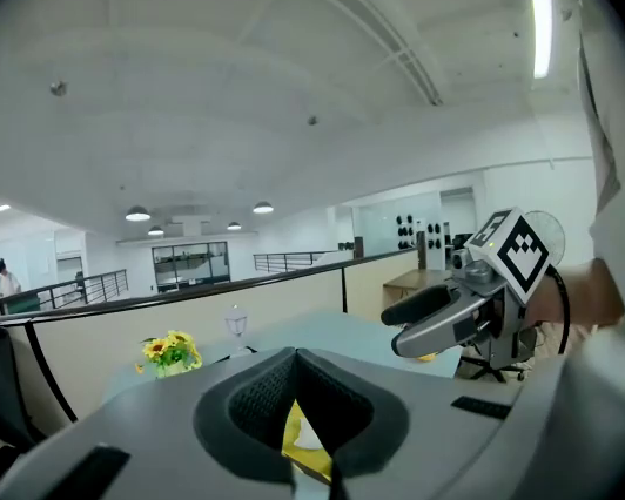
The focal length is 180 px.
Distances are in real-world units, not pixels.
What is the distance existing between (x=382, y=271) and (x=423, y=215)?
3720 millimetres

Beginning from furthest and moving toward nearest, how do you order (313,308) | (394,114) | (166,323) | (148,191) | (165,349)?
1. (148,191)
2. (394,114)
3. (313,308)
4. (166,323)
5. (165,349)

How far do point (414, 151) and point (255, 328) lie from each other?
3527mm

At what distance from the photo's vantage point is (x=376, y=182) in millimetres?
3349

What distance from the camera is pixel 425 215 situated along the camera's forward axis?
4395mm

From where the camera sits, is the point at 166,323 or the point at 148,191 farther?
the point at 148,191

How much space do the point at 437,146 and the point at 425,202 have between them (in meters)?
2.185

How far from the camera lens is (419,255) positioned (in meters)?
2.845

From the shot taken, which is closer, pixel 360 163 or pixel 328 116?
pixel 328 116

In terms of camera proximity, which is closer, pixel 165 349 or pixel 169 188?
pixel 165 349

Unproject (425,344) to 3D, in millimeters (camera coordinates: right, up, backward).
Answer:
(103, -82, -134)

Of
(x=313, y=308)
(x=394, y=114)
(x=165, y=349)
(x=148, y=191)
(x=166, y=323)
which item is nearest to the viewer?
(x=165, y=349)

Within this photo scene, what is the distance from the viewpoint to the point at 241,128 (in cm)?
282.9

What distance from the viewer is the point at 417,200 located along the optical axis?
447.5 cm

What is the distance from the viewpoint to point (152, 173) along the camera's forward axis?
3.059 m

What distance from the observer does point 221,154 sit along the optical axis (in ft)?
11.097

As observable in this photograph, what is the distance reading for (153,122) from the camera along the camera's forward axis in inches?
75.34

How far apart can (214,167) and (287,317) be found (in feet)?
14.182

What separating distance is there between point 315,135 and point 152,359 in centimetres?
419.6

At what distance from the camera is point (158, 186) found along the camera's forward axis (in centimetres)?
361.5

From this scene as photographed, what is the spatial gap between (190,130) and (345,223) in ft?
15.230

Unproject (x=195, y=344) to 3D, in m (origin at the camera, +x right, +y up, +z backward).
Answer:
(-0.526, -0.431, -0.638)

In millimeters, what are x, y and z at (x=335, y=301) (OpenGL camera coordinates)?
(170, -370, -1255)
